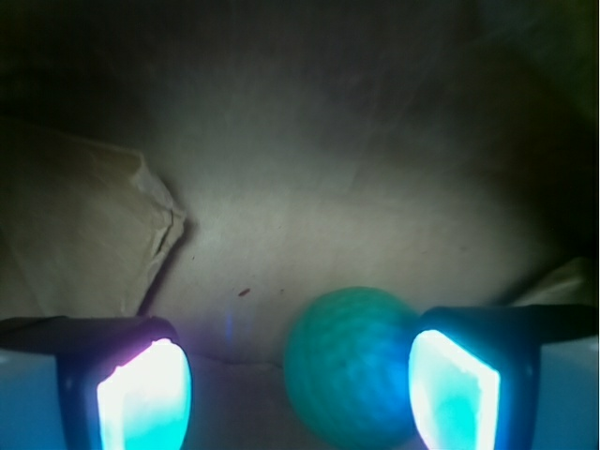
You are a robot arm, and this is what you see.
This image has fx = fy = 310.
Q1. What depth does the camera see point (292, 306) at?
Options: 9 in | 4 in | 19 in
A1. 4 in

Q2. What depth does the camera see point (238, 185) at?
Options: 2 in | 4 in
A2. 4 in

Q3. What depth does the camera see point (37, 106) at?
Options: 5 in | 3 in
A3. 3 in

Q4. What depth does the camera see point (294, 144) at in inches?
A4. 4 in.

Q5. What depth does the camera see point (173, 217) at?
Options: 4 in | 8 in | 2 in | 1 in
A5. 4 in

